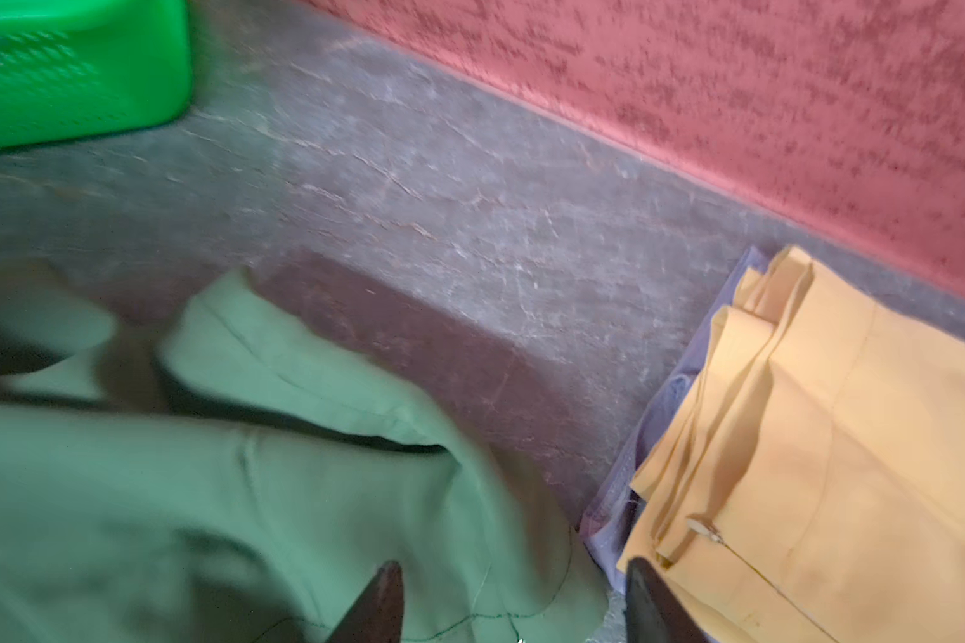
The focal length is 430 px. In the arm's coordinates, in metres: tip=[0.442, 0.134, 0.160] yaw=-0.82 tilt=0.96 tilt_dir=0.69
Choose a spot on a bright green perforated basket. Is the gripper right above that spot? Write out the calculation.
Bright green perforated basket: pixel (38, 57)
Going straight down, the gripper lands at: (489, 591)
Error right in the picture ≈ -0.280 m
Error up in the picture ≈ 0.261 m
Picture right, in the arm's axes = (cos(yaw), sin(yaw)) = (cos(-0.82), sin(-0.82)) = (0.682, -0.731)
Picture up, in the arm's axes = (-sin(yaw), cos(yaw)) = (0.731, 0.682)
Move = error right × picture right + error up × picture up = -0.280 × (0.682, -0.731) + 0.261 × (0.731, 0.682) = (0.000, 0.383) m
Goal = tip + move = (0.442, 0.134) + (0.000, 0.383) = (0.442, 0.517) m
Length of the move = √(0.000² + 0.383²) = 0.383 m
Lined up (within 0.02 m)? 0.383 ≥ 0.02, so no
